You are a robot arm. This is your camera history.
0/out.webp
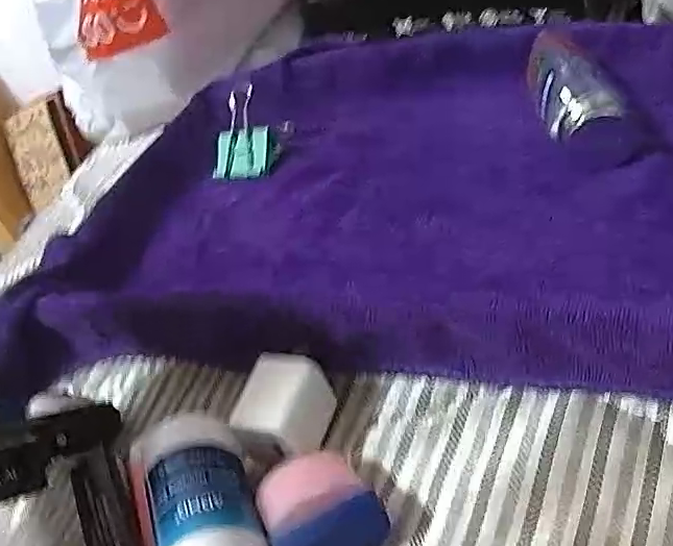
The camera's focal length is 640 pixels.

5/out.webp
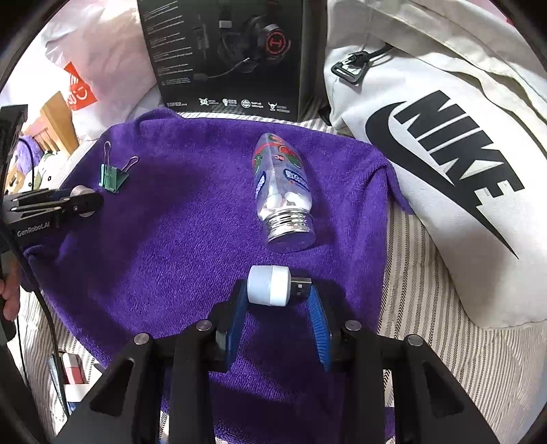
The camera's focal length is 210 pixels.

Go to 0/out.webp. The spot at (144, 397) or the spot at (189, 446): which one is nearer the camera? The spot at (189, 446)
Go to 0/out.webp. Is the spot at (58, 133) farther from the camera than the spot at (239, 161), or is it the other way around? The spot at (58, 133)
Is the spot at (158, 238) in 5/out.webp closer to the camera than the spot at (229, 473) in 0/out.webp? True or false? True
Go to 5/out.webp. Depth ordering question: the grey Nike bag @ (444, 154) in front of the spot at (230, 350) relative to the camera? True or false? False
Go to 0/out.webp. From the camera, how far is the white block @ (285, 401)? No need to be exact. 0.20 m
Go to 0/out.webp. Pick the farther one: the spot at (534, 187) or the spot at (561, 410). The spot at (534, 187)
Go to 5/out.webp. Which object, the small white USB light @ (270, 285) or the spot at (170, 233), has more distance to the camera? The spot at (170, 233)
